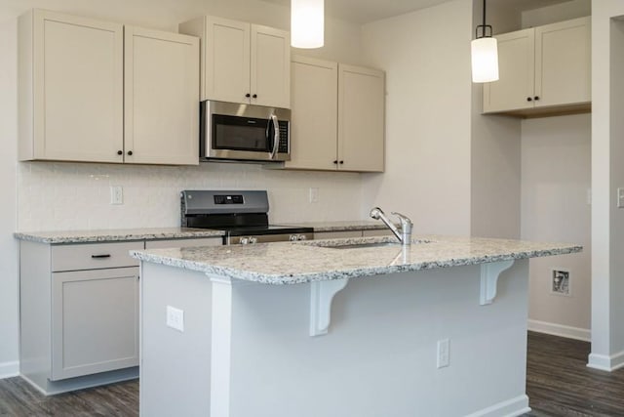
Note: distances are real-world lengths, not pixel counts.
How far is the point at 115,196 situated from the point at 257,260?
2.33m

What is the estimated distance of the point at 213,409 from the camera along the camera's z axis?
7.06 feet

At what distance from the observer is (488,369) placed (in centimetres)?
308

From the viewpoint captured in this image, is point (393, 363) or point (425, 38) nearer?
point (393, 363)

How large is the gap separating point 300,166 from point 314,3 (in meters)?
2.52

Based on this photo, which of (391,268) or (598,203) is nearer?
(391,268)

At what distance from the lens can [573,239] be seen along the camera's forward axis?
194 inches

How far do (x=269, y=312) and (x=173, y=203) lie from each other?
2450 mm

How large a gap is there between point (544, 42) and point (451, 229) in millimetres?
1509

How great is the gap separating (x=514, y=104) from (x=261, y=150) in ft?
6.18

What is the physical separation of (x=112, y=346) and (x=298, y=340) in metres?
1.76

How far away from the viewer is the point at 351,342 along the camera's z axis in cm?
248

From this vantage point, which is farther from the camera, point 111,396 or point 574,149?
point 574,149

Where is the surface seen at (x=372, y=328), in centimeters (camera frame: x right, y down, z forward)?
(25, 48, 256)

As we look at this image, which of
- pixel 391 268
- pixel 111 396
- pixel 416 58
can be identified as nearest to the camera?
pixel 391 268

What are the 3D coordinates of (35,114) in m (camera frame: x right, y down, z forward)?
(-1.57, -0.53, 3.59)

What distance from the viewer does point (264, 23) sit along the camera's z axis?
4.94 m

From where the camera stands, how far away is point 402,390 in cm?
269

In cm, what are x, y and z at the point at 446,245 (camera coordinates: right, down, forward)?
(61, 17, 290)

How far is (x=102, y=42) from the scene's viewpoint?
381 cm

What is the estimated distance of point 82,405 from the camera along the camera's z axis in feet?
10.9

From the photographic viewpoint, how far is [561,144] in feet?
16.3

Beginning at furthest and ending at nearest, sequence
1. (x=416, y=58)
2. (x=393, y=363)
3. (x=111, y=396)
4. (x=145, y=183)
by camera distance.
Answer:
1. (x=416, y=58)
2. (x=145, y=183)
3. (x=111, y=396)
4. (x=393, y=363)
